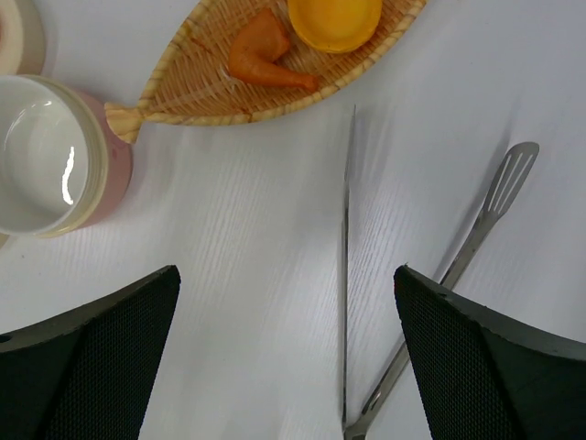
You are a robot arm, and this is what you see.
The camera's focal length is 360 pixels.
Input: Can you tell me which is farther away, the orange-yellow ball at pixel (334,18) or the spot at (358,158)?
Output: The spot at (358,158) sits farther back.
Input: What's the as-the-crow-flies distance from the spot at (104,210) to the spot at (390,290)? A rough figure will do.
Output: The distance is about 24 cm.
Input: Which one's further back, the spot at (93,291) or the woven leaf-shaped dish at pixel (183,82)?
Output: The spot at (93,291).
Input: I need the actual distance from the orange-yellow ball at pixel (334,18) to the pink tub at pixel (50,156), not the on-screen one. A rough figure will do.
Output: About 25 cm apart.
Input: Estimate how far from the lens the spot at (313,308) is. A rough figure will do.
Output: Looks like 30 cm.
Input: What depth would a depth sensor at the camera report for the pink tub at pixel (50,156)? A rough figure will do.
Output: Its depth is about 29 cm.
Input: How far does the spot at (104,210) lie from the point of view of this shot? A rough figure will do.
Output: About 28 cm.
